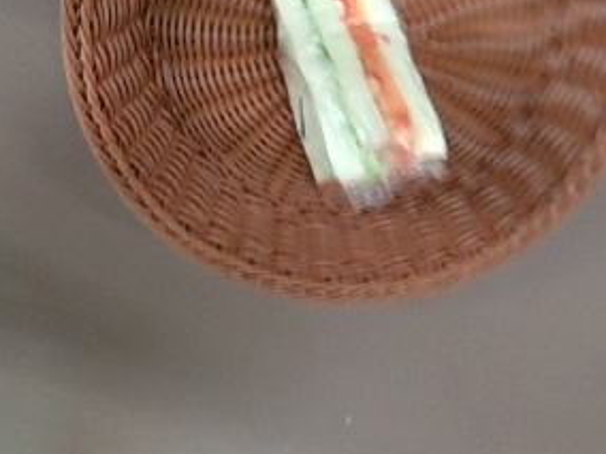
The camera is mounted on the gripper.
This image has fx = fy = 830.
The vector from the sandwich near x=355, y=52 to the surface at x=176, y=241 has a length of 14.7 cm.
By my estimate, the basket near x=144, y=126 is 45.6 cm from the camera.
The surface at x=54, y=229 lies at a distance from the basket near x=144, y=126 of about 10.9 cm.
